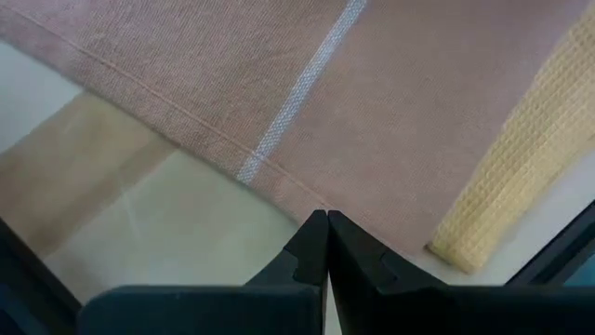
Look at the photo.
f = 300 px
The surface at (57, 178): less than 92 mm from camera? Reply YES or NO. NO.
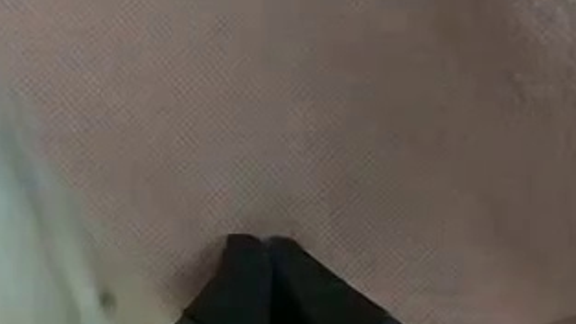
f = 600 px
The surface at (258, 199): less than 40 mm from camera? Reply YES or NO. NO.
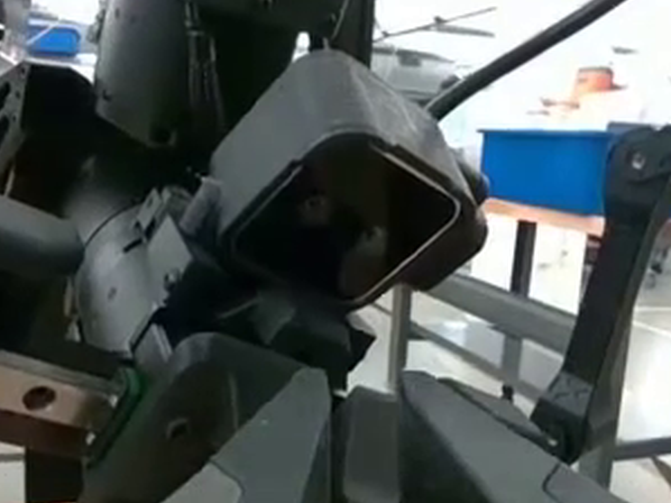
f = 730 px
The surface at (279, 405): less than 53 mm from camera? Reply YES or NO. NO.
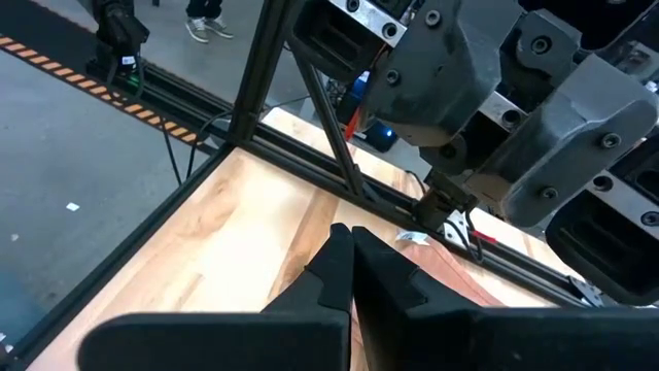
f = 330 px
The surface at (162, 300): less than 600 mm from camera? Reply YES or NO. YES.
